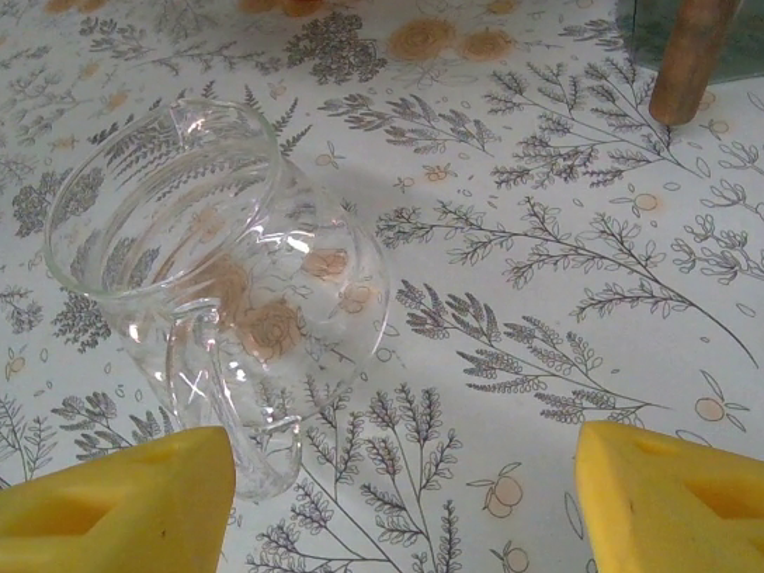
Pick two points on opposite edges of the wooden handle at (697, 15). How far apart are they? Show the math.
True size: about 1.8 cm
Opposite edges: (678, 9), (727, 26)
Size in pixels = sqrt((727 - 678)^2 + (26 - 9)^2) = 52 px
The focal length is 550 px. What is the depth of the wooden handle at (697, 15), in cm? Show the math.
Distance from the camera = focal length * true size / size in pixels = 550 * 1.8 / 52 = 19.0 cm
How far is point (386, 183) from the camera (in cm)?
27.5
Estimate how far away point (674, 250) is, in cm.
21.9
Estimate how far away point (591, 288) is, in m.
0.218
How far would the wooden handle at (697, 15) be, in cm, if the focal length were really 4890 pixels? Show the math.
Distance from the camera = focal length * true size / size in pixels = 4890 * 1.8 / 52 = 169.3 cm
